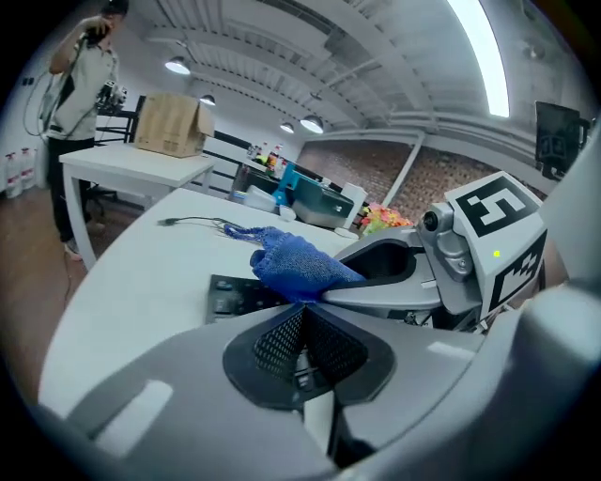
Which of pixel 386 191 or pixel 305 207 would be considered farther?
pixel 386 191

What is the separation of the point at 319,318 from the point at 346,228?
71.7 cm

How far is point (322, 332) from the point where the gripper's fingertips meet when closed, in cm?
3.0

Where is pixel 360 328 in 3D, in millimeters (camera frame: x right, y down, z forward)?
(30, 48, 64)

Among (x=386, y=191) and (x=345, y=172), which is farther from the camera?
(x=345, y=172)

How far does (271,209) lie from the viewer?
0.436 m

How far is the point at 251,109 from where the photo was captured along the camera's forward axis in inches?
141.11

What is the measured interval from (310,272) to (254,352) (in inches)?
2.72

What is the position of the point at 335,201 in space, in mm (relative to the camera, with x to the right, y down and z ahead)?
(123, -130, 501)

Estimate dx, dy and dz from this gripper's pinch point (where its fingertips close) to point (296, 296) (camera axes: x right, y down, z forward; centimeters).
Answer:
(-1.3, -0.2, 0.7)

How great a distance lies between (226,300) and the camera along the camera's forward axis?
117 mm

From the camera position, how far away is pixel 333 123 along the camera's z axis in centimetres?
388.9

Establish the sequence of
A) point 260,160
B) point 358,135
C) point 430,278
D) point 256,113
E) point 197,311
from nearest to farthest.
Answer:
1. point 430,278
2. point 197,311
3. point 260,160
4. point 358,135
5. point 256,113

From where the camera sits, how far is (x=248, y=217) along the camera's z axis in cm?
33.8

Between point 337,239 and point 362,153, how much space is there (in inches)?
130.25

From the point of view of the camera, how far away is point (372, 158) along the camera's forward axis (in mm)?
2614

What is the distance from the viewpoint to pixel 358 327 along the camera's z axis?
0.065 meters

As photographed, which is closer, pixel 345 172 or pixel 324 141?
pixel 345 172

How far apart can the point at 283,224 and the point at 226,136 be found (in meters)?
1.230

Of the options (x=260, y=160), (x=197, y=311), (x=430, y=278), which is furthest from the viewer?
(x=260, y=160)

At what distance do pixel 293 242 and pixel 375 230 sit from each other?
1.071 ft

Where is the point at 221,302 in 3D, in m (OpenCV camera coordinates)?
(-0.073, 0.060, 0.112)

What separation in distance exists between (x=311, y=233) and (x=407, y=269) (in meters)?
0.345

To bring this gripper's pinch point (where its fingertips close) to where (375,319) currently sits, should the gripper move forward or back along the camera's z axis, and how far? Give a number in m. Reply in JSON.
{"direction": "back", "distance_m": 0.040}

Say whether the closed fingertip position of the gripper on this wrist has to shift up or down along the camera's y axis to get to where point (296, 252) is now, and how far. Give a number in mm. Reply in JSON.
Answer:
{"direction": "up", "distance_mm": 41}

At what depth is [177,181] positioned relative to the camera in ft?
1.076

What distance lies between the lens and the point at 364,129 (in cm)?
287.8
